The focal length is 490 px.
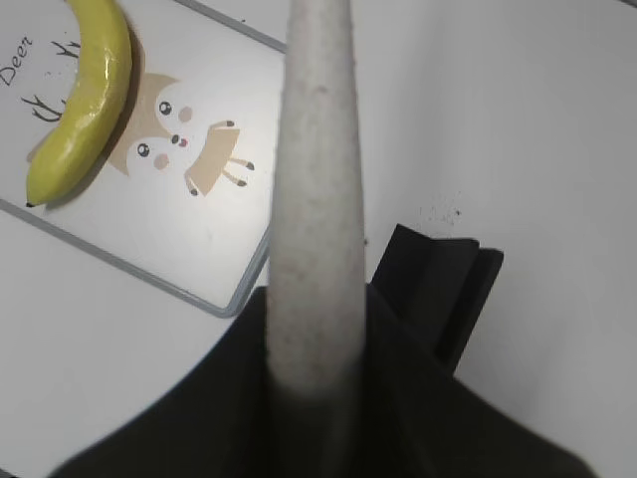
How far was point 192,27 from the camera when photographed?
39.9 centimetres

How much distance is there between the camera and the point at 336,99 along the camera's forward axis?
0.278 feet

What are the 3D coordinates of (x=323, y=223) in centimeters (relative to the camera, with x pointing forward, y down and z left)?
(8.3, 0.0, -0.1)

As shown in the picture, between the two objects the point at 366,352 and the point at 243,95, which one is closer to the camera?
the point at 366,352

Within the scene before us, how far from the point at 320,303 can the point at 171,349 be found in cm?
34.7

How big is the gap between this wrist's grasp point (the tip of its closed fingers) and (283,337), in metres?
0.04

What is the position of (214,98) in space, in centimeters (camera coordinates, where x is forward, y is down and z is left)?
(39.6, -9.9, 8.6)

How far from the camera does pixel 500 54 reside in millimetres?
394

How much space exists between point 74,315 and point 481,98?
1.223 ft

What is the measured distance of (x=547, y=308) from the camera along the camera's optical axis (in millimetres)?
386

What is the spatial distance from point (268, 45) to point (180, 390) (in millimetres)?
362

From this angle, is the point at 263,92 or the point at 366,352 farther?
the point at 263,92

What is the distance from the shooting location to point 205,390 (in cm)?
7.5

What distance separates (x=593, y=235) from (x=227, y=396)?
38.8 centimetres

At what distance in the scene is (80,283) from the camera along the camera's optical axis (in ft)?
1.31

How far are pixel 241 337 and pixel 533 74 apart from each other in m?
0.38

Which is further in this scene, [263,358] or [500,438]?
[263,358]

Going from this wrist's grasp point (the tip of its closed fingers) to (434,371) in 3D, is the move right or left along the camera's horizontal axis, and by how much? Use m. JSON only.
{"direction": "right", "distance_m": 0.020}

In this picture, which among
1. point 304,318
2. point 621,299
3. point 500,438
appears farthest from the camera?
point 621,299

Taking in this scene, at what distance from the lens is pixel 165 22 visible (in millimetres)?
400

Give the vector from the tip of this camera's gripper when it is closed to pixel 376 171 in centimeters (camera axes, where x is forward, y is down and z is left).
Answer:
(27.4, -6.5, -4.6)

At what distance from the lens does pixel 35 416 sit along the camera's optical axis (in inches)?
15.72

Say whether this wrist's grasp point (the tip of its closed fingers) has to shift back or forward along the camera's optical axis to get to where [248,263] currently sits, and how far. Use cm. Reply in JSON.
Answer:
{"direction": "forward", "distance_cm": 27.1}

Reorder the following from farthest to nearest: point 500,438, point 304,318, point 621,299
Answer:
1. point 621,299
2. point 304,318
3. point 500,438

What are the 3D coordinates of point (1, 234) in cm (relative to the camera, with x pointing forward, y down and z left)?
(40.4, 1.1, 26.2)

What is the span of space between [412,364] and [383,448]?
0.02m

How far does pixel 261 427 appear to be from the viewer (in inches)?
3.14
